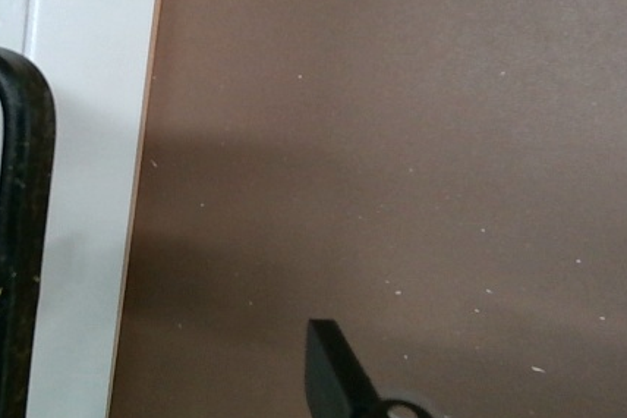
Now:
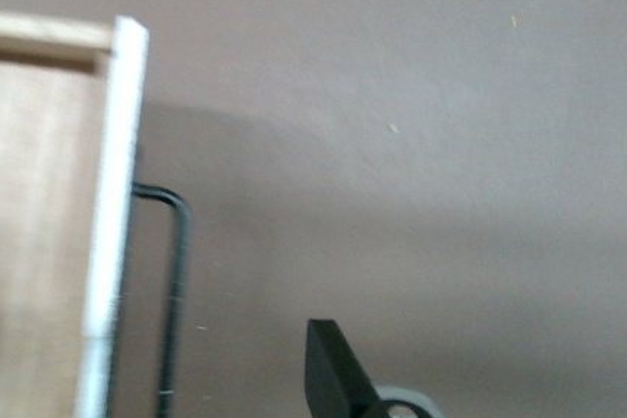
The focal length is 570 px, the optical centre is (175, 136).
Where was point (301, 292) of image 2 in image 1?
out of view
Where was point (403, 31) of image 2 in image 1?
out of view
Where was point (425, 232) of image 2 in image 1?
out of view
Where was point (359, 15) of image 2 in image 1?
out of view
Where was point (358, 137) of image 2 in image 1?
out of view
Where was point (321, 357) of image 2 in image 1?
on the gripper
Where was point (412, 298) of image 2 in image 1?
out of view
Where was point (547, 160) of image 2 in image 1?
out of view
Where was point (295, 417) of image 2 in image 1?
out of view
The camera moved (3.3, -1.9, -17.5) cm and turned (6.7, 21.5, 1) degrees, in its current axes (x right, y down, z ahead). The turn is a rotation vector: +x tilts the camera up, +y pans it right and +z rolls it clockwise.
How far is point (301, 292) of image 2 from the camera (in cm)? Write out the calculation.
In image 1: out of view, so can't triangulate
Depth: about 44.3 cm
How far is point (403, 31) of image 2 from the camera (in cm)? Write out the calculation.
In image 1: out of view, so can't triangulate
Depth: about 45.9 cm
